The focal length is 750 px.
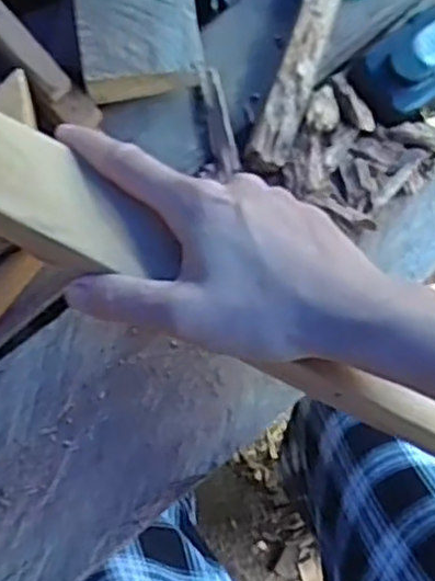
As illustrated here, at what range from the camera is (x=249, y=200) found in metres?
0.319

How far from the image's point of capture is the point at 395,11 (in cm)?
46.7

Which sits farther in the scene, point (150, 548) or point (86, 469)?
point (150, 548)

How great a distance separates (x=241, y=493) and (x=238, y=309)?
31.05 inches

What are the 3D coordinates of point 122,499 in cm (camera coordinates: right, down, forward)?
(-4.9, 10.8, 38.2)

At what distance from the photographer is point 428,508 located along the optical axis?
0.479m

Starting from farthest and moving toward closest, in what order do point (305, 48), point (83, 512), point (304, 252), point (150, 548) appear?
point (150, 548), point (305, 48), point (83, 512), point (304, 252)

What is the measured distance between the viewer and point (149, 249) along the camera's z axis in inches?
13.10

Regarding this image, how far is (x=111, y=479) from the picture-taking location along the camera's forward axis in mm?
384

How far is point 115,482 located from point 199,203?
0.159 m

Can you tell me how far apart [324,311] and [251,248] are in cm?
4.0

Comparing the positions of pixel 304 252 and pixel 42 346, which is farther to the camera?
pixel 42 346

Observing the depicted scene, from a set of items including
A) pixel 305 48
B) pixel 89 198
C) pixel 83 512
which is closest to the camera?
pixel 89 198

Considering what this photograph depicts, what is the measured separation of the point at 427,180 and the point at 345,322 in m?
0.184

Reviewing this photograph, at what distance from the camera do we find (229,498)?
40.78 inches

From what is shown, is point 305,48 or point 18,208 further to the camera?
point 305,48

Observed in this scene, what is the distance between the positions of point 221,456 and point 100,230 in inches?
5.46

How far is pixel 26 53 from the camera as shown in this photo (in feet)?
1.336

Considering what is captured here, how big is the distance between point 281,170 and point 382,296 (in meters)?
0.154

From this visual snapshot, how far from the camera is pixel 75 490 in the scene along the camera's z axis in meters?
0.381

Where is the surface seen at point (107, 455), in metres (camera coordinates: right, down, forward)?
(-0.057, 0.087, 0.387)

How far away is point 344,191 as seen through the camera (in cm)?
42.9

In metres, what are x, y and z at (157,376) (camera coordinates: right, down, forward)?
(-0.032, 0.046, 0.400)
